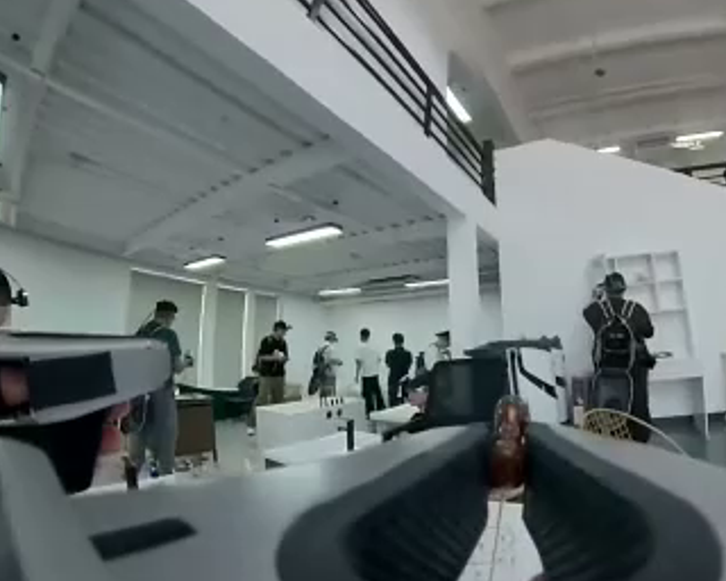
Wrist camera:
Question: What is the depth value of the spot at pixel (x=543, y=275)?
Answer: Roughly 148.1 inches.

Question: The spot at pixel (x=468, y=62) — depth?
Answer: Its depth is about 174.0 inches.

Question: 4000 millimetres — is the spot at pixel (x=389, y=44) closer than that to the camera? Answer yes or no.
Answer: Yes.

